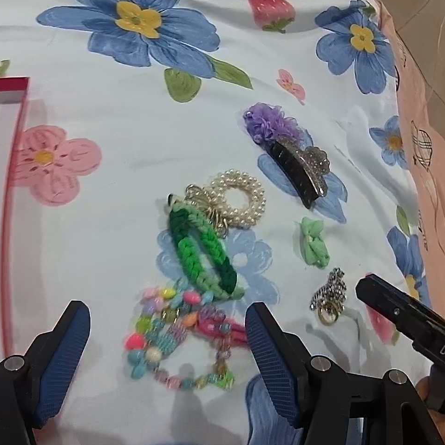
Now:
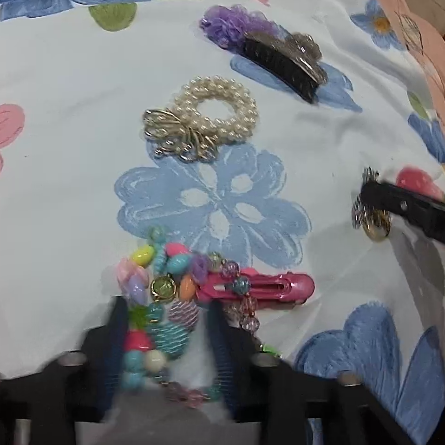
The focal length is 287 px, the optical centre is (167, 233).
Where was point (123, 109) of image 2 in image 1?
[174, 179]
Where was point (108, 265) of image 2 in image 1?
[143, 290]
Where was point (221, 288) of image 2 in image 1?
[212, 326]
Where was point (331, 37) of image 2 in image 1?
[347, 145]
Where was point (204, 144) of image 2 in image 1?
[221, 224]
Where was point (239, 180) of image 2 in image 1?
[239, 257]
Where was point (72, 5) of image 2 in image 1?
[149, 60]
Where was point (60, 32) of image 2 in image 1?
[137, 87]
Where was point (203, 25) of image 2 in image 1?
[246, 117]
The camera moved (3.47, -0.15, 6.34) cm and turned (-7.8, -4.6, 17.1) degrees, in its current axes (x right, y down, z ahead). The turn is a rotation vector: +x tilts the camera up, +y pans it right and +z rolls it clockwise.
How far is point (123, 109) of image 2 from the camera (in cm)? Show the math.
In image 1: (174, 179)
Lens distortion: too large to triangulate
Estimated depth ≈ 17.1 cm
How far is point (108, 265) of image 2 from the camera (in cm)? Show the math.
In image 1: (143, 290)
Lens distortion: small
With the camera's turn undone = (143, 290) rotated by (7.8, 4.6, -17.1) degrees = (178, 252)
Disparity in x = 178 - 108 = 70 px
Pixels from centre = 178 - 167 = 11 px
Depth = (focal length × move right - pixels from centre × move ahead) / disparity = (287 × 3.47 - 11 × 6.34) / 70 = (995.89 - 69.74) / 70 = 926.15 / 70 = 13.2 cm
